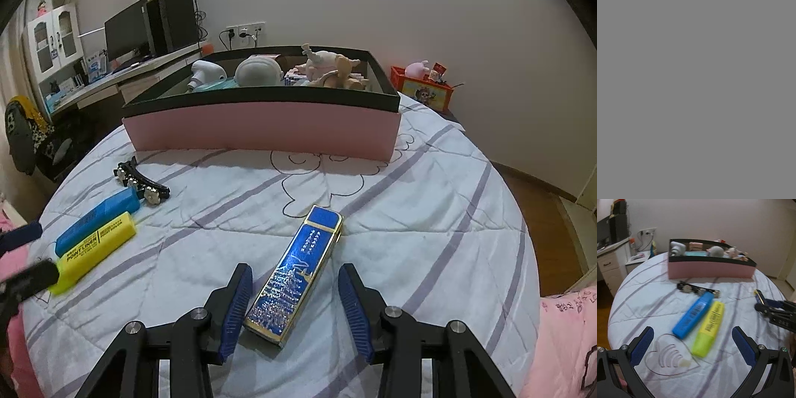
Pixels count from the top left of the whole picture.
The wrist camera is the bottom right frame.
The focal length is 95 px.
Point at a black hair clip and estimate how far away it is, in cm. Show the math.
Pixel: (697, 289)
Edges: (677, 285), (719, 295)
Apparent size = sqrt((719 - 677)^2 + (295 - 285)^2) = 43 px
Physical size ≈ 9.1 cm
Distance from the camera = focal length * physical size / apparent size = 95 * 9.1 / 43 = 20.1 cm
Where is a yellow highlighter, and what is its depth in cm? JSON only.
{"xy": [709, 329], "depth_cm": 12.7}
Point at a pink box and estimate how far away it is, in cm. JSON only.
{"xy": [709, 270], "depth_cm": 23.2}
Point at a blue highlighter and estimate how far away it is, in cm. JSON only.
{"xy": [693, 315], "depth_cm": 14.2}
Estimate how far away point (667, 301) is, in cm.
17.1
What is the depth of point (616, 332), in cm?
11.1
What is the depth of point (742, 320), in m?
0.156
